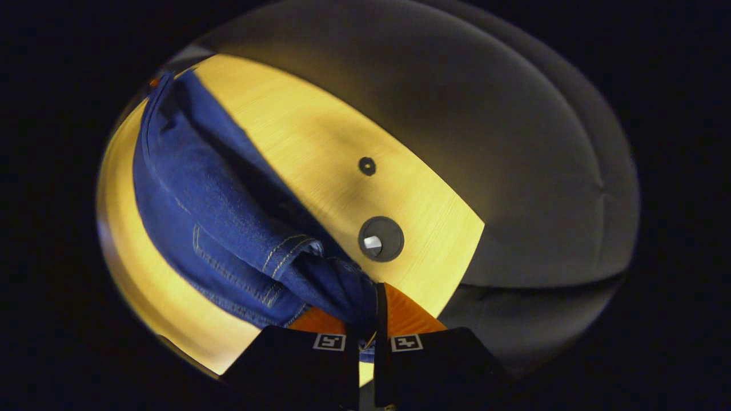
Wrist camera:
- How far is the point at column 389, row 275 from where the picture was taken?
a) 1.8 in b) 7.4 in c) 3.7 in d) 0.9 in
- b) 7.4 in
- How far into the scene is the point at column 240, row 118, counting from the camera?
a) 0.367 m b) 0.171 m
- b) 0.171 m
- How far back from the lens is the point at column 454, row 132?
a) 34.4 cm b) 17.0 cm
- b) 17.0 cm
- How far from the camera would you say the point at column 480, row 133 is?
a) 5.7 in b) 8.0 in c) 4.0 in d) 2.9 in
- a) 5.7 in
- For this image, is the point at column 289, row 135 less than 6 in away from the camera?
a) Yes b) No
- b) No
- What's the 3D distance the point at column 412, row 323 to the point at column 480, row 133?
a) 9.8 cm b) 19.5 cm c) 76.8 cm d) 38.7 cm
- b) 19.5 cm
